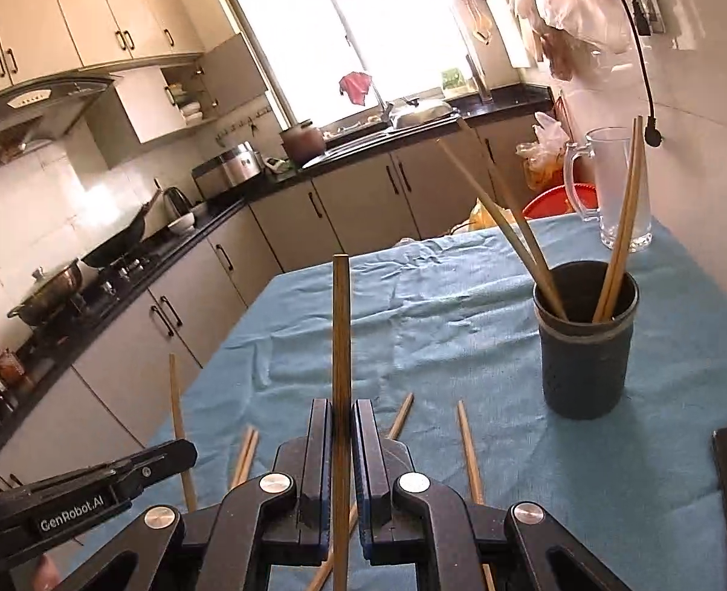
- What's the depth of the spot at pixel (99, 461) in this frame (meters)?
- 0.785 metres
- Assess if the spot at pixel (137, 346) is at a larger distance from the camera than the spot at pixel (308, 166). True or false?
- False
- Depth-wise, the spot at pixel (90, 397) or the spot at pixel (379, 546): which comes first?
- The spot at pixel (379, 546)
